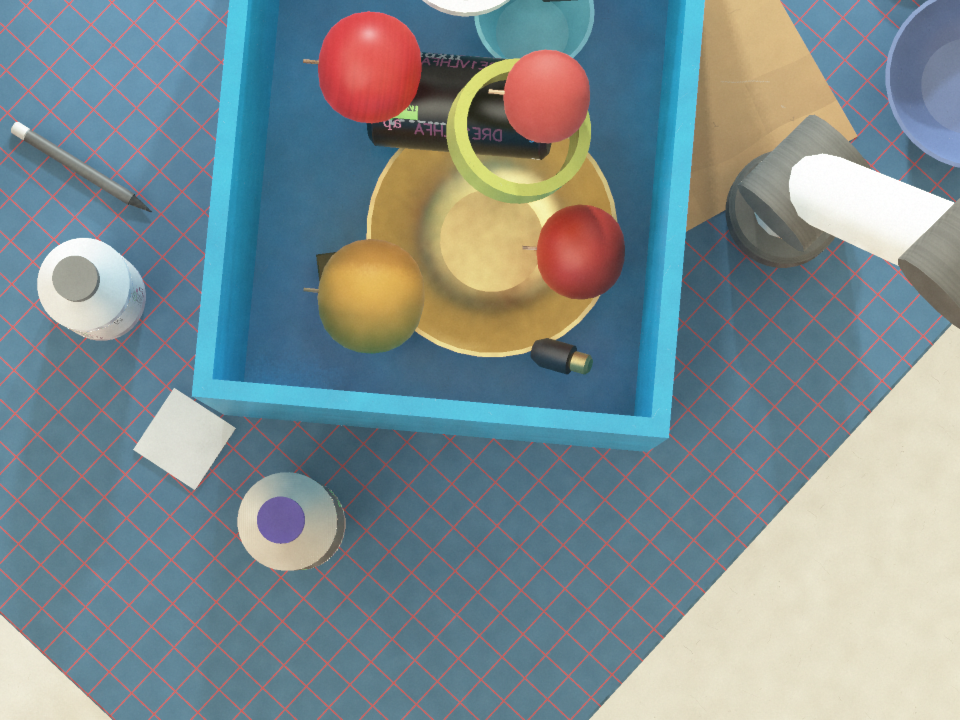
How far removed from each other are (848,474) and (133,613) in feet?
2.941

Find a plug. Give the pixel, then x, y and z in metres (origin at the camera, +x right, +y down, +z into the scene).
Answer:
[560, 357], at (0.055, -0.002, 1.864)

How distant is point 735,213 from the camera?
1916mm

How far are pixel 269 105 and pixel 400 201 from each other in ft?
0.395

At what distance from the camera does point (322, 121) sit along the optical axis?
1.953m

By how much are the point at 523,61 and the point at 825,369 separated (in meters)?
0.345

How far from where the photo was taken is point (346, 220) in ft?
6.391

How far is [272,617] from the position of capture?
6.336ft

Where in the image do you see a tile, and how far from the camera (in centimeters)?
(184, 439), 193.7 centimeters

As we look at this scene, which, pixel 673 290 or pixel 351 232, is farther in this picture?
pixel 351 232

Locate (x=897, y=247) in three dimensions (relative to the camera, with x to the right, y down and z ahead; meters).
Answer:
(0.247, -0.067, 1.624)

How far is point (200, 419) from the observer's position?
6.357 feet

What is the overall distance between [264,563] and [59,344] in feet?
0.844

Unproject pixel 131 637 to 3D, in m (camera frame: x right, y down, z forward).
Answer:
(-0.245, 0.195, 1.930)

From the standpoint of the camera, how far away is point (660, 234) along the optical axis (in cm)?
180.0

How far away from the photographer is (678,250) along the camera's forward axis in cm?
172.8

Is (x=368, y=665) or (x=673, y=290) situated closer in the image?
(x=673, y=290)

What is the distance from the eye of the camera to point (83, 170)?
1.945m
